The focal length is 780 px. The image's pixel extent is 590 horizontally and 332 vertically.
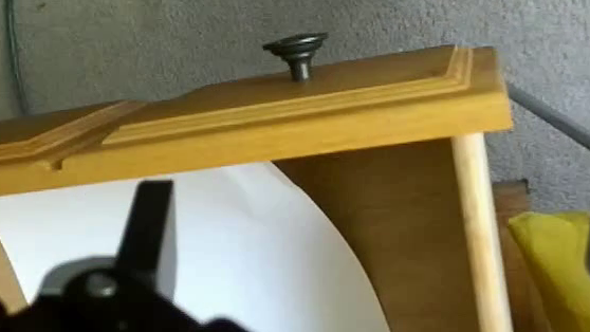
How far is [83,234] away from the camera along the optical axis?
448 mm

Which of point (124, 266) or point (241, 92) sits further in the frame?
point (241, 92)

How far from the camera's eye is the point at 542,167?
3.260 ft

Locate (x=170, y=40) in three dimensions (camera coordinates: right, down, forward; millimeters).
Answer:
(-179, -180, 1092)

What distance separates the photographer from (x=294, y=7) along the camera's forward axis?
1.037m

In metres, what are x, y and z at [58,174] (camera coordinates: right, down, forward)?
(-0.100, 0.004, 0.322)

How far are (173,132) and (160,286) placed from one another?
194 mm

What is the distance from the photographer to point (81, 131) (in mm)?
380

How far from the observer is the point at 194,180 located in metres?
0.428

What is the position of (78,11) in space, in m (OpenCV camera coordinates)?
(-0.321, -0.230, 1.118)

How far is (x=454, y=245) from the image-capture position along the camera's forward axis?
0.403 m

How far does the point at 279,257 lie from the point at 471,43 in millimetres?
631

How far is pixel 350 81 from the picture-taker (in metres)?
0.331

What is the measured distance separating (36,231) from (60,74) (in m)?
0.742

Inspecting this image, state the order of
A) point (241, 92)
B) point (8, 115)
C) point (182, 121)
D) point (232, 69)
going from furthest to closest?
point (8, 115), point (232, 69), point (241, 92), point (182, 121)

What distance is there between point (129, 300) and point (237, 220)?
31.8 centimetres

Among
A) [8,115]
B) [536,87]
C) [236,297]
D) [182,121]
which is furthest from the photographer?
[8,115]

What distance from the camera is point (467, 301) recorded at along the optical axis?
0.410 metres

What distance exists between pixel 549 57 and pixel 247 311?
0.648m

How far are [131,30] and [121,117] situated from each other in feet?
2.466

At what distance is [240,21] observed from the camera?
41.75 inches

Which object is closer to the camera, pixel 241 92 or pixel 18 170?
pixel 18 170

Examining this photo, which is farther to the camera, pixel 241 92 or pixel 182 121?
pixel 241 92
